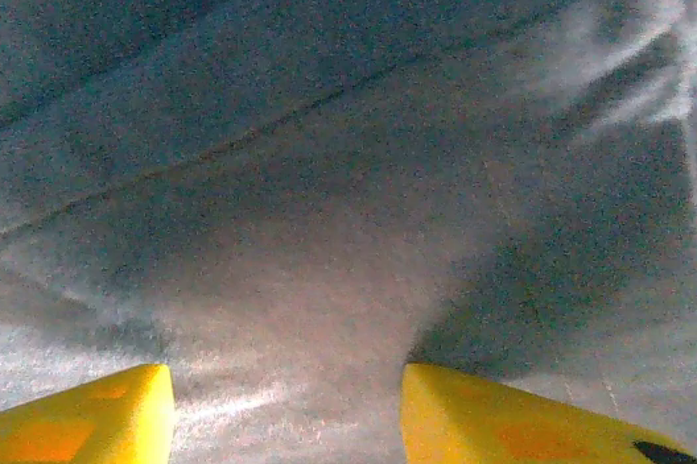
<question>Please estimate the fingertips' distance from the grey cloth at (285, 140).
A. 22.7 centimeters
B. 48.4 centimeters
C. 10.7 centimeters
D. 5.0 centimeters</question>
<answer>D</answer>
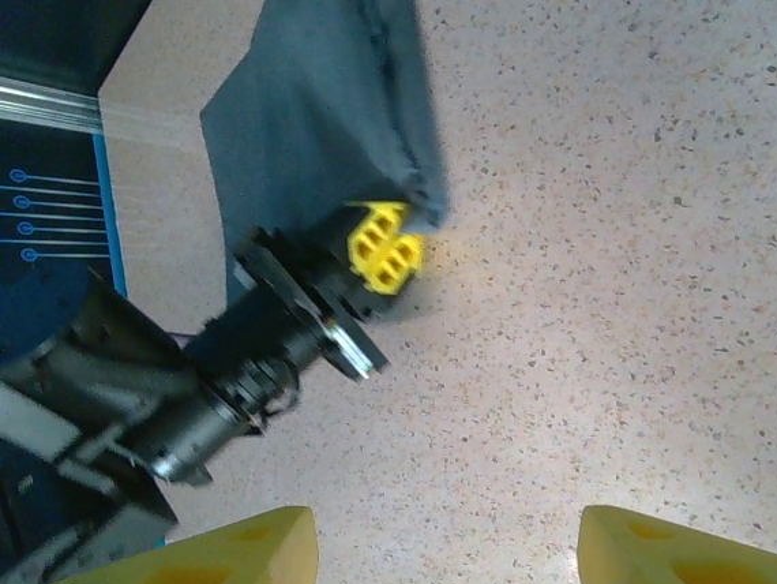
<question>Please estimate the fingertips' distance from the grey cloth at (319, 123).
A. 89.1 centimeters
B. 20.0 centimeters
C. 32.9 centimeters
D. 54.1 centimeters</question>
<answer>C</answer>
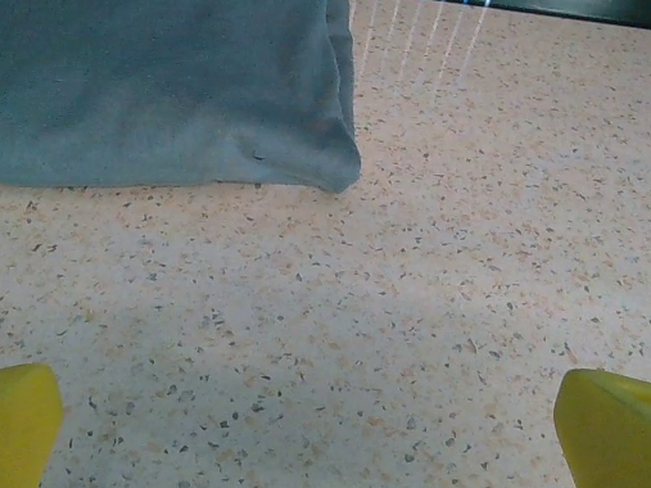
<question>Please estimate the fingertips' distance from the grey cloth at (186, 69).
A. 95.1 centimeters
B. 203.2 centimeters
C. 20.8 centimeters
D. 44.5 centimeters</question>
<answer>C</answer>
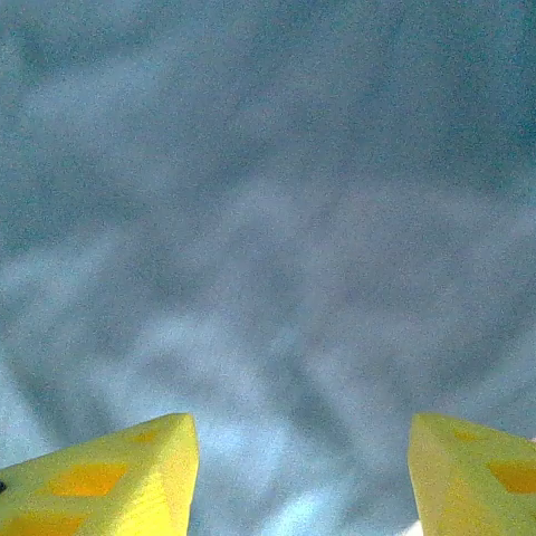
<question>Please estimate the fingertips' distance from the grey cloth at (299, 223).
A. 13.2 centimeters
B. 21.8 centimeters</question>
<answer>A</answer>
